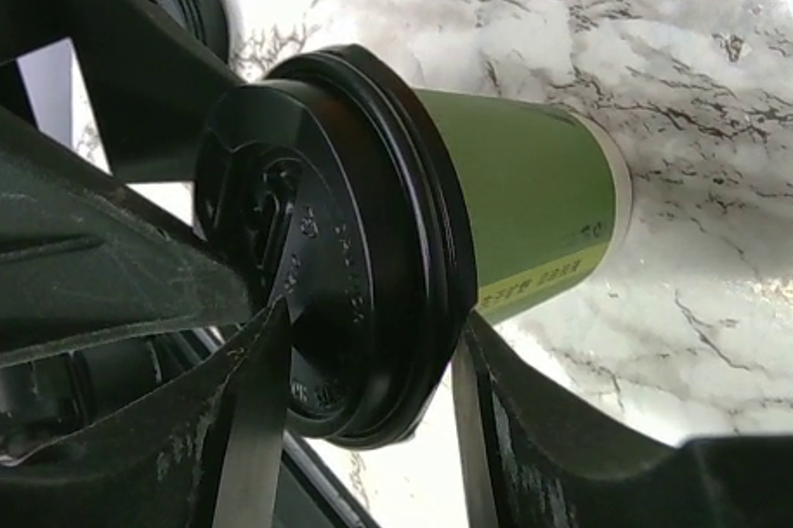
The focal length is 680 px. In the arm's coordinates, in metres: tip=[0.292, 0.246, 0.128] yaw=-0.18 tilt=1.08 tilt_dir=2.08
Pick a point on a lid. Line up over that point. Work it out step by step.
Lid: at (334, 271)
Spot straight below the gripper: (370, 321)
Offset right in the image ~ 0.008 m (as if seen from straight overhead; perspective puts the point's pixel left of the landing spot)
Offset up in the image ~ 0.015 m
Image right, in the arm's axes = (cos(yaw), sin(yaw)) = (cos(-0.18), sin(-0.18)) = (0.984, -0.179)
Image up, in the arm's axes = (-sin(yaw), cos(yaw)) = (0.179, 0.984)
Move = offset right * image right + offset up * image up = 0.008 * (0.984, -0.179) + 0.015 * (0.179, 0.984) = (0.011, 0.013) m
Target = tip + move = (0.292, 0.246) + (0.011, 0.013) = (0.303, 0.259) m
Distance to move = sqrt(0.011**2 + 0.013**2) = 0.017 m
Already lined up (within 0.02 m)? 0.017 < 0.02, so yes
